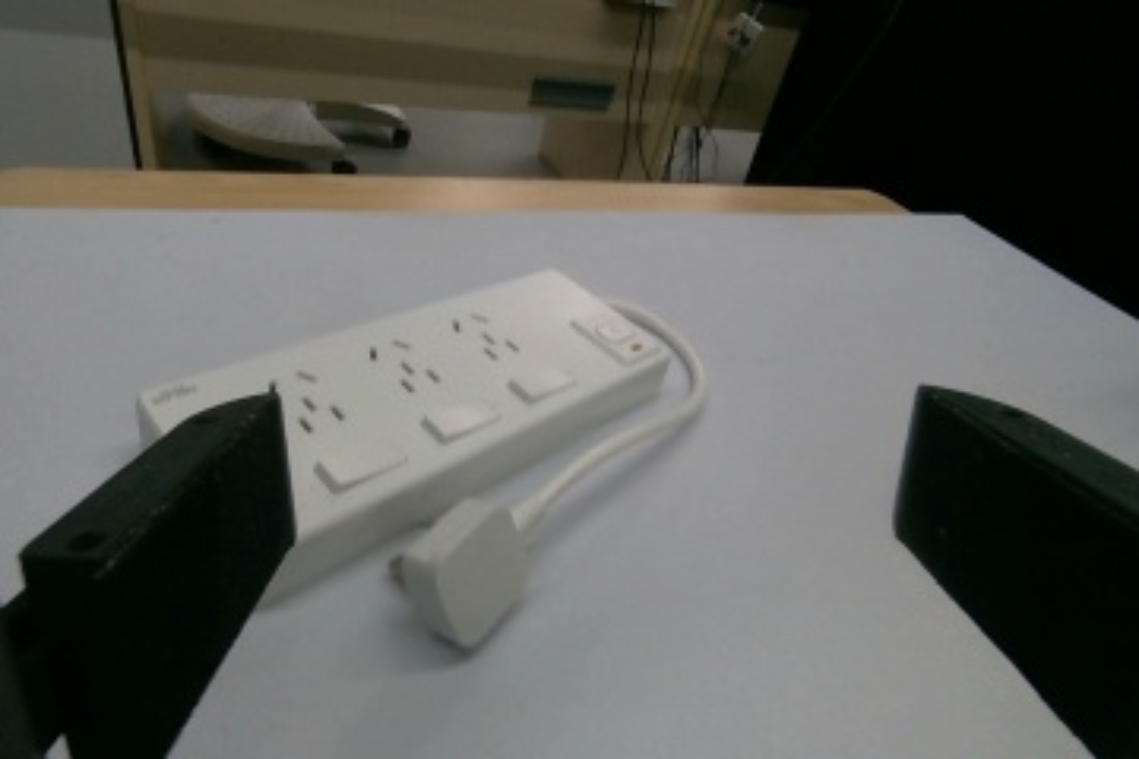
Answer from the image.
(1) Sweeping your gaze down the frame from its upper edge, which would you notice first, the white plug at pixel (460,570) or the power strip?
A: the white plug B: the power strip
Solution: B
(2) In image coordinates where y increases downward, which object has the bigger y value: the white plug or the power strip?
A: the white plug B: the power strip
Solution: A
